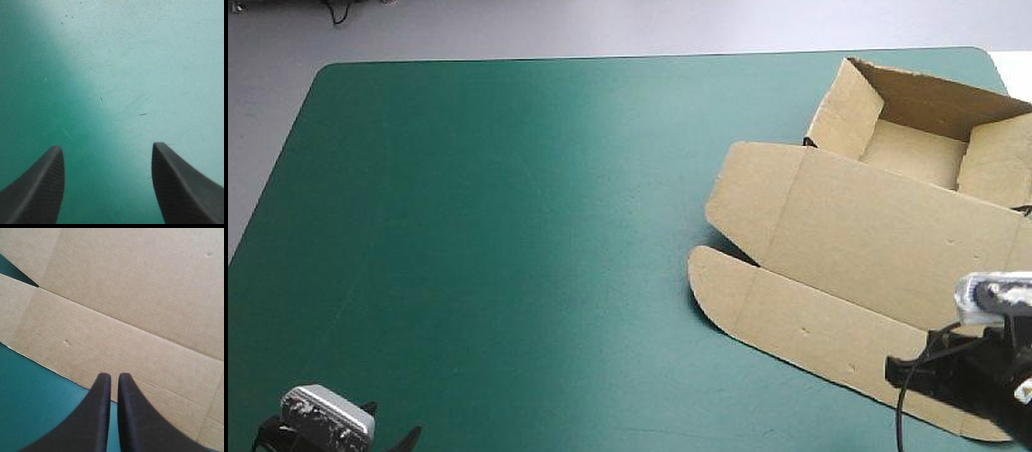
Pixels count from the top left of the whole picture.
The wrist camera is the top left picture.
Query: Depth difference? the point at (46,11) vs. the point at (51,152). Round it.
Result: About 21 centimetres
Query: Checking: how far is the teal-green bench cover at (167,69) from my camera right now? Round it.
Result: About 26 centimetres
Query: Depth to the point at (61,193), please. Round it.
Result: About 11 centimetres
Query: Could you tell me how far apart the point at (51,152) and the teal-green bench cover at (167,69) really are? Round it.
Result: About 19 centimetres
